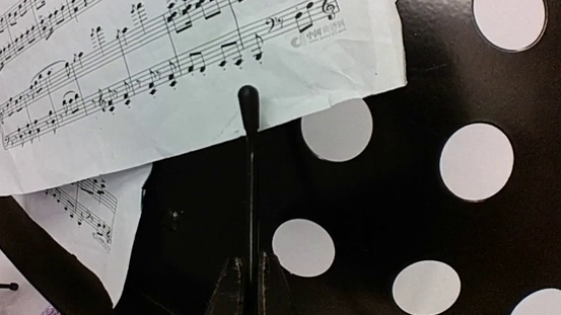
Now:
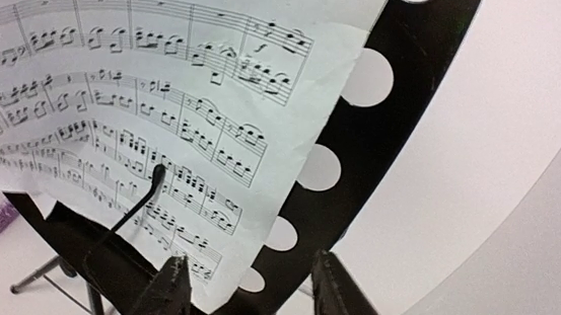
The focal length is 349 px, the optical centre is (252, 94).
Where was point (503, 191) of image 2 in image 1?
out of view
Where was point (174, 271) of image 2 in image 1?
on the gripper
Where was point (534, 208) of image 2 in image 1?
out of view
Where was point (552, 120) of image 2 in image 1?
out of view
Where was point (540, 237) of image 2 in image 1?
out of view
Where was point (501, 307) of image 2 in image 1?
out of view
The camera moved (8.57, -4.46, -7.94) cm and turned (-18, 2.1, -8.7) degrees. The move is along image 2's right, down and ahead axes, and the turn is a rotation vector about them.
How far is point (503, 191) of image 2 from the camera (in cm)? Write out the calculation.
Match in image 1: out of view, so can't triangulate
Estimated depth ≈ 45.4 cm
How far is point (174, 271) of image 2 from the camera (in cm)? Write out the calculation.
Match in image 1: it moves with the camera, so can't triangulate
Estimated depth ≈ 8.5 cm
